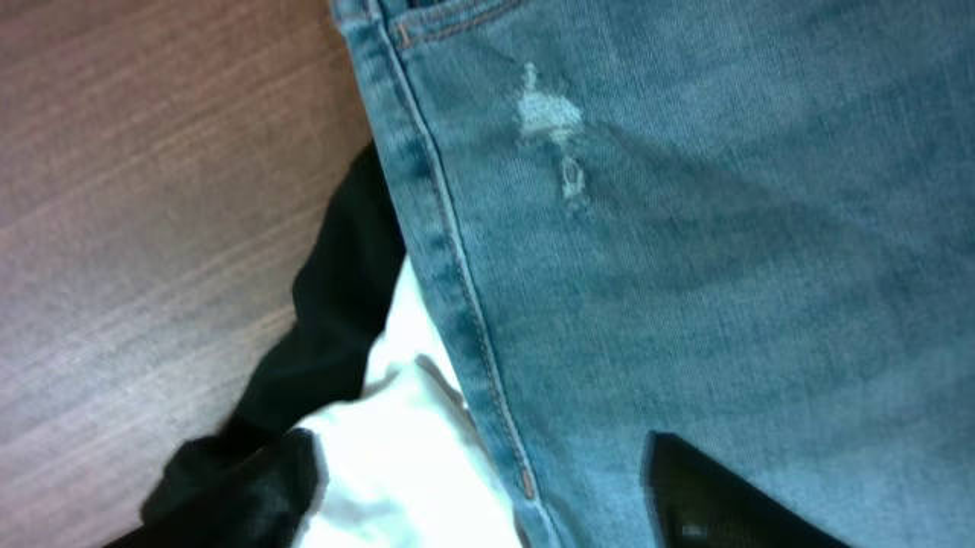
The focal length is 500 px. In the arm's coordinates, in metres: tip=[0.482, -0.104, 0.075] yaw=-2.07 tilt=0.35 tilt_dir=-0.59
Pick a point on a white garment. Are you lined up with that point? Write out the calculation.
White garment: at (412, 492)
Spot straight below the gripper: (477, 376)
Offset right in the image: about -0.021 m
Offset up in the image: about -0.042 m
Image right, in the arm's axes = (cos(yaw), sin(yaw)) = (cos(-2.07), sin(-2.07)) = (-0.479, -0.878)
Image up, in the arm's axes = (-sin(yaw), cos(yaw)) = (0.878, -0.479)
Move = offset right * image right + offset up * image up = -0.021 * (-0.479, -0.878) + (-0.042) * (0.878, -0.479) = (-0.027, 0.039) m
New position = tip + move = (0.482, -0.104) + (-0.027, 0.039) = (0.455, -0.065) m
Distance to move = sqrt((-0.027)^2 + 0.039^2) = 0.047 m
Lined up (within 0.02 m)? 0.047 >= 0.02, so no
